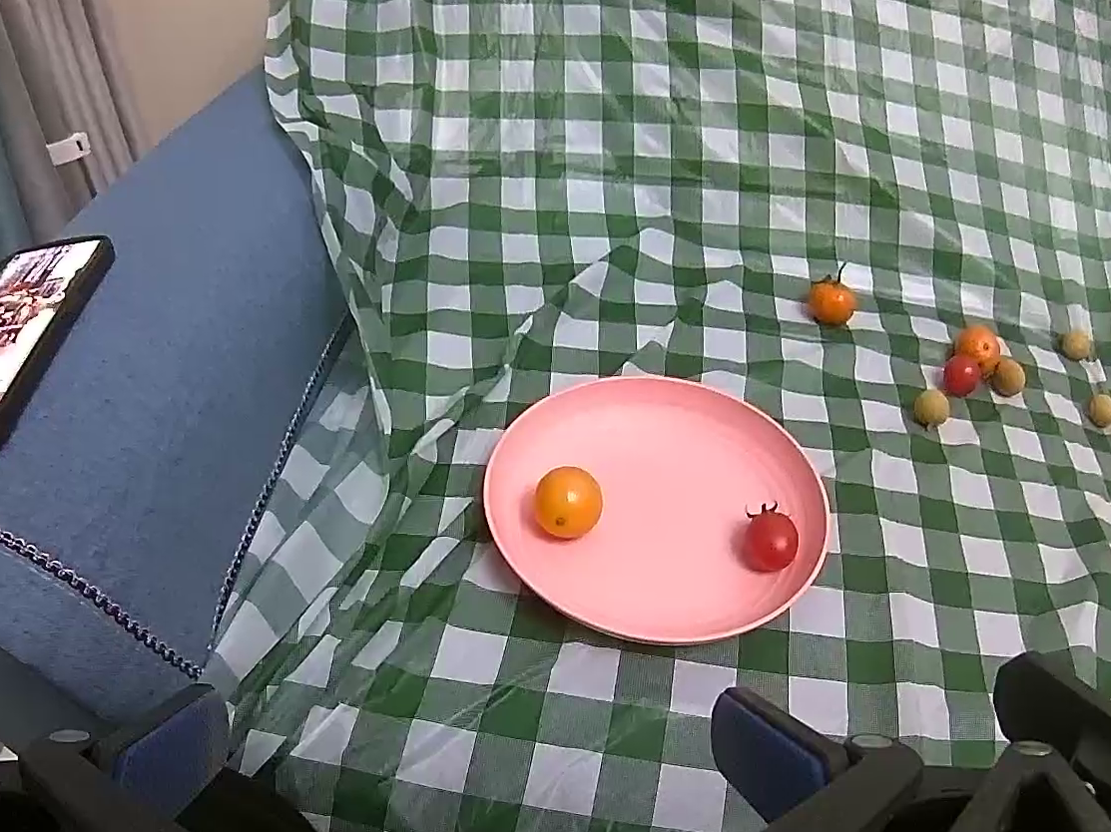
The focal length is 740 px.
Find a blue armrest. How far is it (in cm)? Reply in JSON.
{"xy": [176, 406], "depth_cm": 32.9}
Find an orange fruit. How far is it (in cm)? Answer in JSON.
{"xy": [568, 501], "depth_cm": 39.6}
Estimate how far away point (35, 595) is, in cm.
24.7
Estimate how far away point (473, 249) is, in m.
0.584
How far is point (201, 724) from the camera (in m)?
0.125
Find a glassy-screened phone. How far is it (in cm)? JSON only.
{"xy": [6, 346], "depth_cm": 29.4}
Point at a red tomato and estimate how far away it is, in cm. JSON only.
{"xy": [770, 541], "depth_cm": 38.1}
